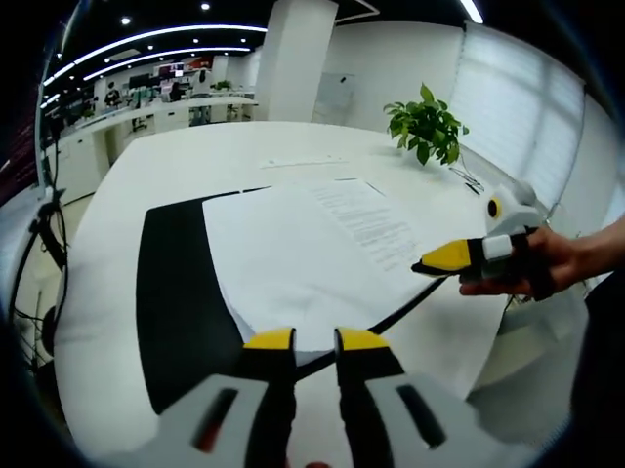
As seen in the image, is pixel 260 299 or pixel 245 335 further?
pixel 260 299

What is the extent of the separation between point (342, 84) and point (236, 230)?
3427 millimetres

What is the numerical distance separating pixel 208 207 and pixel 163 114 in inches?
81.97

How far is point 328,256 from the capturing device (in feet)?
0.878

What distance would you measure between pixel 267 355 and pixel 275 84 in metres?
2.932

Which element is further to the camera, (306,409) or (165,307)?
(165,307)

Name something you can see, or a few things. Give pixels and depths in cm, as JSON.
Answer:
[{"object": "potted plant", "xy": [425, 126], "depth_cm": 69.0}]

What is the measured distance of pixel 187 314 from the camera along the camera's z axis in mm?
171

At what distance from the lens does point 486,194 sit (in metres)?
0.887

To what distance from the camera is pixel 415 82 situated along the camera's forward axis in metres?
1.886

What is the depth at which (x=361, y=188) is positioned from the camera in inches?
17.59

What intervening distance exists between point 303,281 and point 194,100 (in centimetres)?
295.4

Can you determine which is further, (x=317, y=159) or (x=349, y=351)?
(x=317, y=159)

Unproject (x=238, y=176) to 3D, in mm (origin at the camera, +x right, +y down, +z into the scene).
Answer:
(-163, -123, 411)

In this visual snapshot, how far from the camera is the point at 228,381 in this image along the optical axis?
55mm

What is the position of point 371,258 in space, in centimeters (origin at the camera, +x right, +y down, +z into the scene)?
(7.9, 3.5, 27.6)

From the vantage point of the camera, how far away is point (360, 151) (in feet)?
2.483

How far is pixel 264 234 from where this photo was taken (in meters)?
0.282
